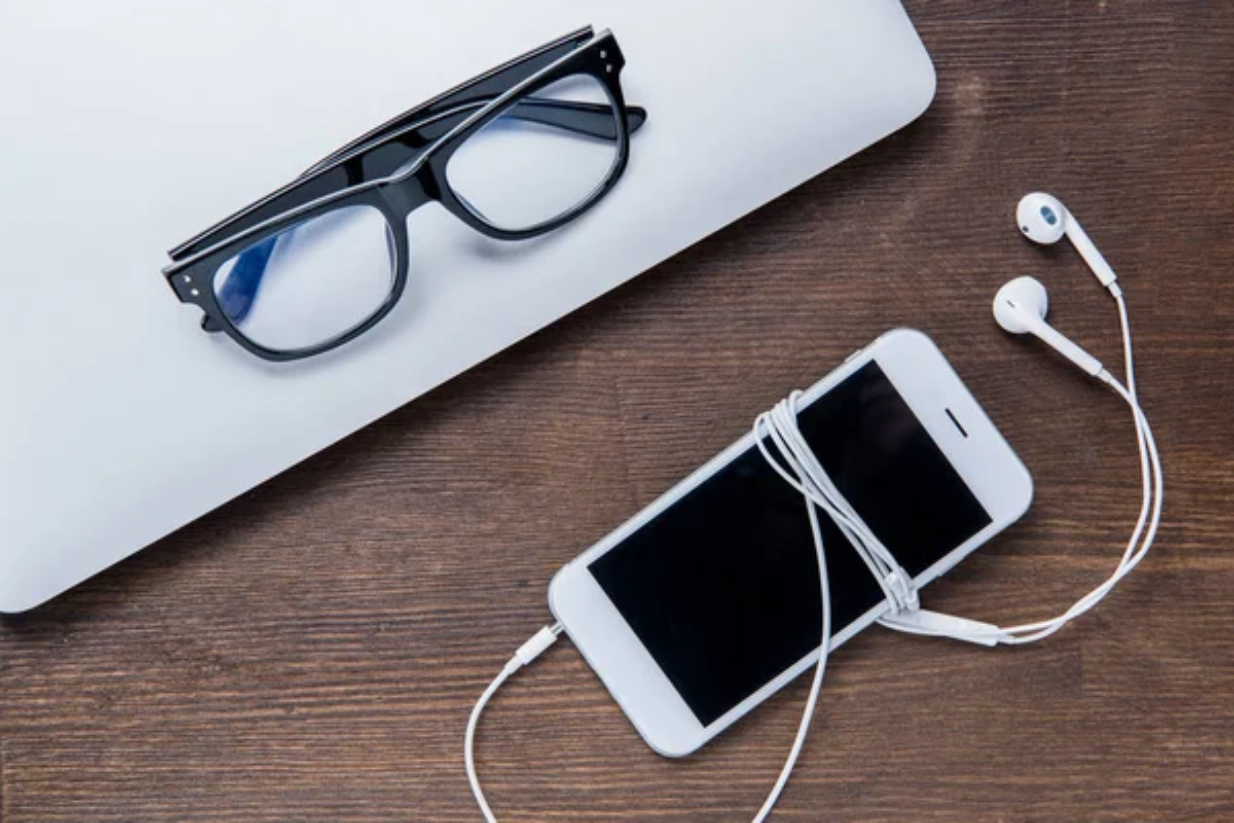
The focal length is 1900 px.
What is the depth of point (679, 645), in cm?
57.5
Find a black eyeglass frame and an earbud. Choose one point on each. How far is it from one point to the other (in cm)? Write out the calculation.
Black eyeglass frame: pixel (406, 180), depth ≈ 52.1 cm
Earbud: pixel (1031, 319), depth ≈ 56.9 cm
Offset in the image plane ≈ 18.5 cm
Depth offset = 56.9 - 52.1 = 4.8 cm
Distance = sqrt(offset in the image plane^2 + depth offset^2) = sqrt(18.5^2 + 4.8^2) = 19.1 cm
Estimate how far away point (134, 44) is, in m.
0.52
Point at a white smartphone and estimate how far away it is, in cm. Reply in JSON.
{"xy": [759, 560], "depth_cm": 57.5}
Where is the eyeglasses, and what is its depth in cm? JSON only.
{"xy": [406, 167], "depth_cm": 52.4}
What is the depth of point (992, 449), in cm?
57.2
